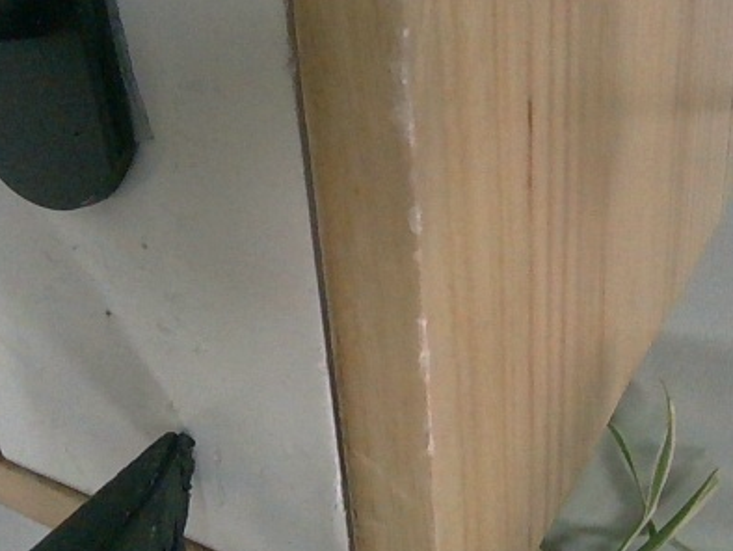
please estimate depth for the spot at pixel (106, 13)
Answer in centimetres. Roughly 7.6 cm.
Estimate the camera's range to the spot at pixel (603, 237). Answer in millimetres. Roughly 118 mm.
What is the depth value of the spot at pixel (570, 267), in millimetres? Roughly 104 mm.
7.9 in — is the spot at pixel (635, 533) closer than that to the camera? No.
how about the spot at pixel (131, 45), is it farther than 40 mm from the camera Yes.
